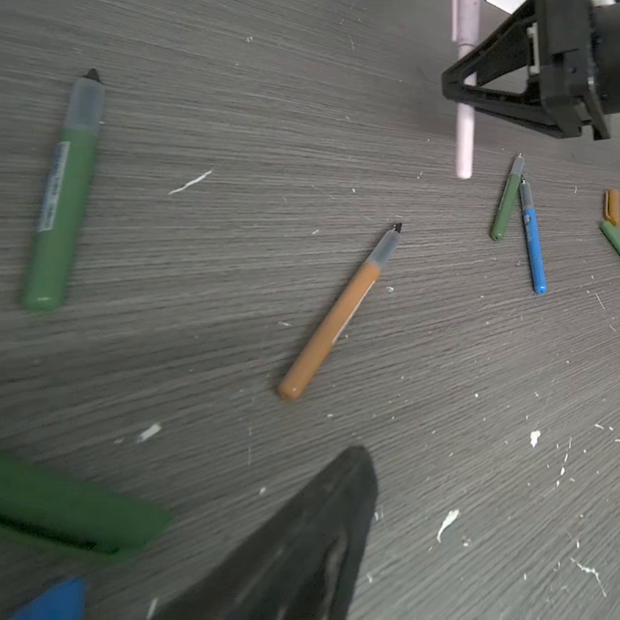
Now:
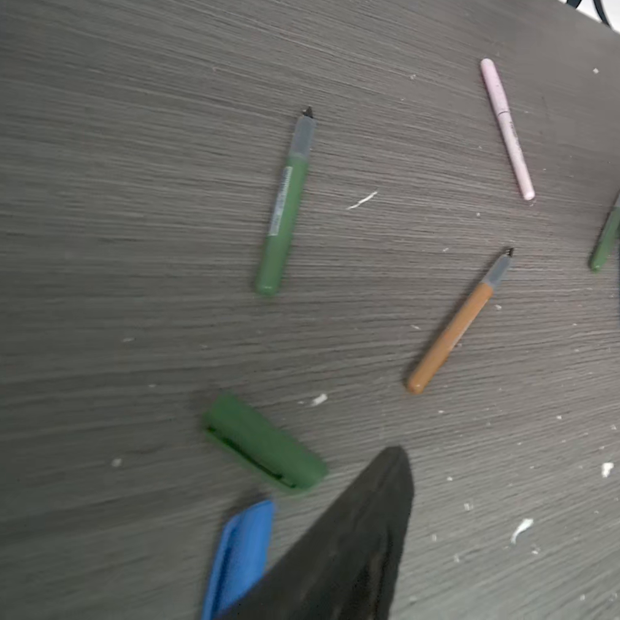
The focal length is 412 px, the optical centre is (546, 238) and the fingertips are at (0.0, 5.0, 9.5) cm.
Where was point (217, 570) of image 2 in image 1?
out of view
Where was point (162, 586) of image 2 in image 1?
out of view
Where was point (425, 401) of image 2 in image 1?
[308, 407]
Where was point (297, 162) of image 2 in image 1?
[78, 137]
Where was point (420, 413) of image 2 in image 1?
[303, 421]
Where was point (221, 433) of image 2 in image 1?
out of view
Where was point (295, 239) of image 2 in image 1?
[88, 235]
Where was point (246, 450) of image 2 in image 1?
[26, 522]
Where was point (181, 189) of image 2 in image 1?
out of view
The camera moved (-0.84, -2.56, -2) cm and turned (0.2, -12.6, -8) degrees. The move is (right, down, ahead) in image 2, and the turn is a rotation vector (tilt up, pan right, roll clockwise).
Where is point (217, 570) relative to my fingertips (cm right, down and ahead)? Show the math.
In image 1: out of view, so can't triangulate
Depth by eye ≈ 16.5 cm
Right of the camera ≈ -13.3 cm
Down from the camera ≈ 12.5 cm
Offset = (right, down, depth) − fingertips = (-13.3, 12.5, 16.5) − (0.0, 5.0, 9.5) = (-13.3, 7.5, 7.0) cm
Would closing now pinch that exact spot? no
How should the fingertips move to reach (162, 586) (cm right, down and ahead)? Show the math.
In image 1: out of view, so can't triangulate
Depth by eye ≈ 15.7 cm
Right of the camera ≈ -14.7 cm
Down from the camera ≈ 12.5 cm
Offset = (right, down, depth) − fingertips = (-14.7, 12.5, 15.7) − (0.0, 5.0, 9.5) = (-14.7, 7.5, 6.2) cm
Would closing now pinch that exact spot? no
